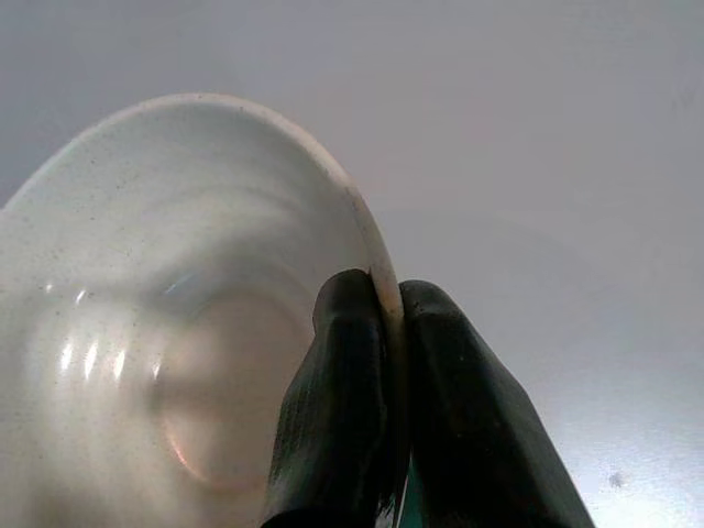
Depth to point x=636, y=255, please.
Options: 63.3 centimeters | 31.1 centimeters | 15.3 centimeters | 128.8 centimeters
15.3 centimeters

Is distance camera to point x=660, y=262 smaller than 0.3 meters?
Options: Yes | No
Yes

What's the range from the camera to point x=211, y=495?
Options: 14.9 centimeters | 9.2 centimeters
14.9 centimeters

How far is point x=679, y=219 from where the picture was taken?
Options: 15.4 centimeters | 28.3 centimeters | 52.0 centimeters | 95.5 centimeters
15.4 centimeters

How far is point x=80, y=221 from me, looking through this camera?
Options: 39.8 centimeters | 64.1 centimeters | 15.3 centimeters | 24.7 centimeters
15.3 centimeters

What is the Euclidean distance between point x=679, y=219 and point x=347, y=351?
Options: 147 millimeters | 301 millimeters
147 millimeters

